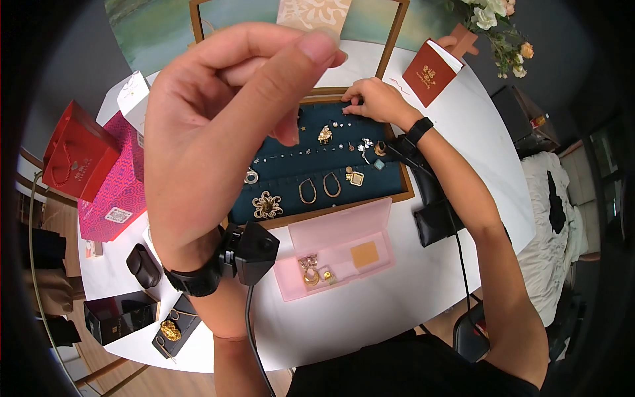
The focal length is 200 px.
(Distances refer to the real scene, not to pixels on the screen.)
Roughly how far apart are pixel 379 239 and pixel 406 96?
0.397 metres

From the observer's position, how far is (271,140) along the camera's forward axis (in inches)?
13.90

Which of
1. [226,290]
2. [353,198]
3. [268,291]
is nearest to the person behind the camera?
[226,290]

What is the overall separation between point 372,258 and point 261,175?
289 millimetres

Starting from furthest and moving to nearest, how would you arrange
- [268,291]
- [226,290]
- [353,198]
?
[353,198], [268,291], [226,290]

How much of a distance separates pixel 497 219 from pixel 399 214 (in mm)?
196

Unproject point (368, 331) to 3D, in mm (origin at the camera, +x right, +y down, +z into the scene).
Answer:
(79, 242, 331)

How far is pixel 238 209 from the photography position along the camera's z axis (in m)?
0.327

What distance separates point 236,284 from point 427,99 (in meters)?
0.589

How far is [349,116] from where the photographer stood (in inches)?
15.72

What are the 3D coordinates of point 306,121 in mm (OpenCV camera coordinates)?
(-41, -166, 379)

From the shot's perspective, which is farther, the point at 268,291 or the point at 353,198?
the point at 353,198

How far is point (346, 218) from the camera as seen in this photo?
356 millimetres

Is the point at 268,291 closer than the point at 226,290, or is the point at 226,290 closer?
the point at 226,290

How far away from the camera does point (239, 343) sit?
215 mm

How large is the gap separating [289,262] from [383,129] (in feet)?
1.067

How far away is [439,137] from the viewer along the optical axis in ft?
0.972

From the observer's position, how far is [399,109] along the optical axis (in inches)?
11.67

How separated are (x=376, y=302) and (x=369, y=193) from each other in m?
0.211

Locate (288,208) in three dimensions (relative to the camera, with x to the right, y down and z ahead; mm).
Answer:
(-67, 7, 344)

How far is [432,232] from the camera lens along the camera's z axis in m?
0.374

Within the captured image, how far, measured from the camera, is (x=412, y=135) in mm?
298

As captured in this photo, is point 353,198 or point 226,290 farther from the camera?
point 353,198
